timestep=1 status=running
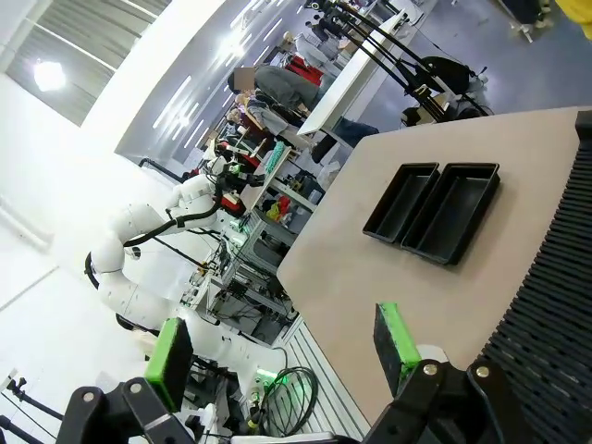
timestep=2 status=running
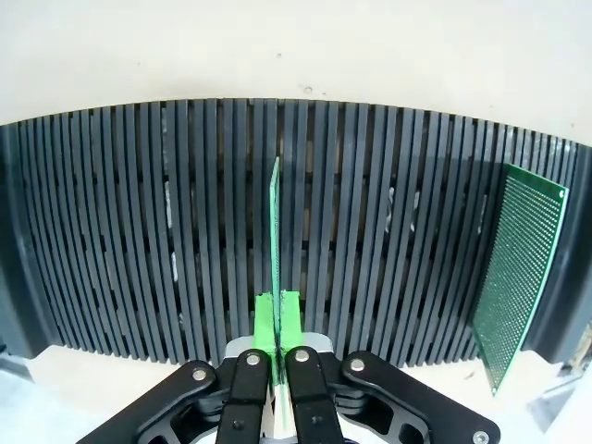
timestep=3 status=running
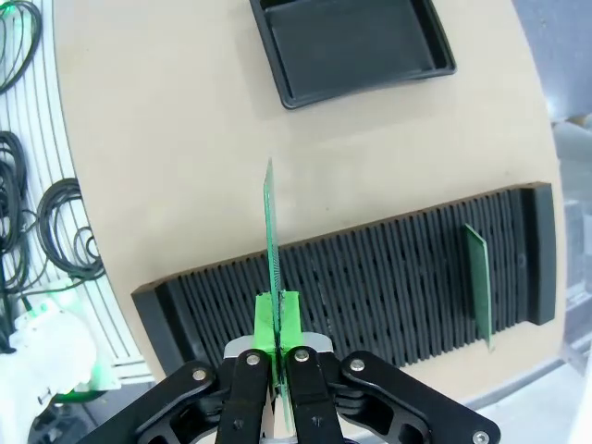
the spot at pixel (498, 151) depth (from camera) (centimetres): 34
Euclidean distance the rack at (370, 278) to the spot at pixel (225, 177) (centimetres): 19
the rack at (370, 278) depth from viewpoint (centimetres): 35
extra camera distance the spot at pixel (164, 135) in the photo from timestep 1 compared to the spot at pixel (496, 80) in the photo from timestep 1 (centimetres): 309
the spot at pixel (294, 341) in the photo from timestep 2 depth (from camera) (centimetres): 12
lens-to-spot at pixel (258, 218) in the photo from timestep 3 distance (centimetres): 35
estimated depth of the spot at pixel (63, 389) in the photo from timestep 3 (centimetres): 44
